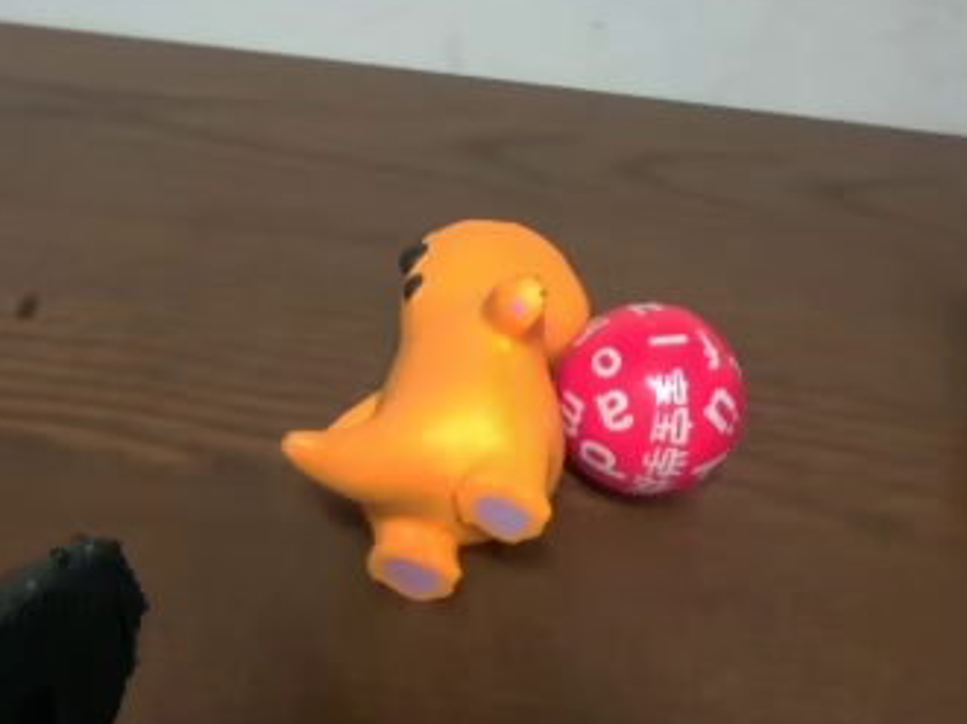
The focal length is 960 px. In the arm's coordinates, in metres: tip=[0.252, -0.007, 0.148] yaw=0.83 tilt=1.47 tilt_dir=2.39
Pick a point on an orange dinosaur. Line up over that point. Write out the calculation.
Orange dinosaur: at (441, 452)
Spot straight below the gripper: below the image
Error right in the image ≈ -0.021 m
Error up in the image ≈ 0.123 m
Image right, in the arm's axes = (cos(yaw), sin(yaw)) = (cos(0.83), sin(0.83)) = (0.675, 0.738)
Image up, in the arm's axes = (-sin(yaw), cos(yaw)) = (-0.738, 0.675)
Move = error right × image right + error up × image up = -0.021 × (0.675, 0.738) + 0.123 × (-0.738, 0.675) = (-0.105, 0.068) m
Target = tip + move = (0.252, -0.007) + (-0.105, 0.068) = (0.147, 0.061) m
Length of the move = √((-0.105)² + 0.068²) = 0.125 m
Lined up before the move (within 0.02 m)? 0.125 ≥ 0.02, so no
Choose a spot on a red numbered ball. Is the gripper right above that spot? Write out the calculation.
Red numbered ball: at (651, 385)
Spot straight below the gripper: below the image
Error right in the image ≈ 0.038 m
Error up in the image ≈ 0.162 m
Image right, in the arm's axes = (cos(yaw), sin(yaw)) = (cos(0.83), sin(0.83)) = (0.675, 0.738)
Image up, in the arm's axes = (-sin(yaw), cos(yaw)) = (-0.738, 0.675)
Move = error right × image right + error up × image up = 0.038 × (0.675, 0.738) + 0.162 × (-0.738, 0.675) = (-0.094, 0.137) m
Target = tip + move = (0.252, -0.007) + (-0.094, 0.137) = (0.158, 0.130) m
Length of the move = √((-0.094)² + 0.137²) = 0.166 m
Lined up (within 0.02 m)? 0.166 ≥ 0.02, so no
